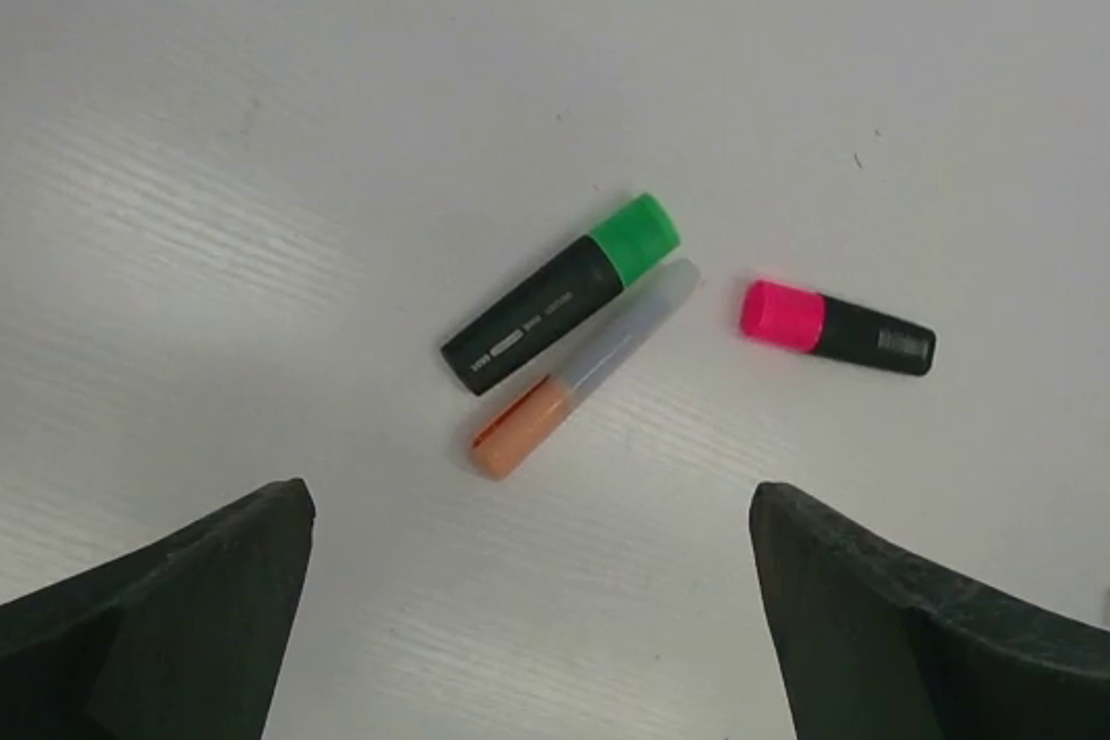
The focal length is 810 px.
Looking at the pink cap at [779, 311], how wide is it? 1.0 in
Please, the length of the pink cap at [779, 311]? 1.5 in
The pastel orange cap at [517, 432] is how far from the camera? 11.9 in
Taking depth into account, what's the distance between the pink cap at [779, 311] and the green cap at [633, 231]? 3.0 in
